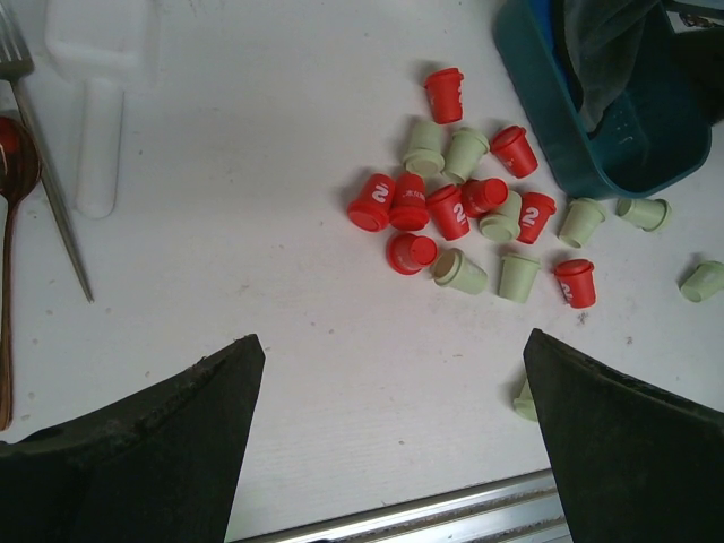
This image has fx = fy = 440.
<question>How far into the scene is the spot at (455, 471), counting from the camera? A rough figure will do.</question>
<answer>About 0.40 meters</answer>
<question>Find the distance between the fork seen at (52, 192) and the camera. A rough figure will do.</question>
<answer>About 0.32 meters</answer>
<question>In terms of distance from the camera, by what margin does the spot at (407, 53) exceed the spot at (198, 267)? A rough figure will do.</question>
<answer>About 0.07 meters</answer>
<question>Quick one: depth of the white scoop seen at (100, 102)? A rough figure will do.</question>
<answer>About 0.32 meters</answer>
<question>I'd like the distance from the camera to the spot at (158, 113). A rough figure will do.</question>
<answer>About 0.35 meters</answer>
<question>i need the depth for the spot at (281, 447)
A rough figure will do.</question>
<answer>About 0.35 meters</answer>
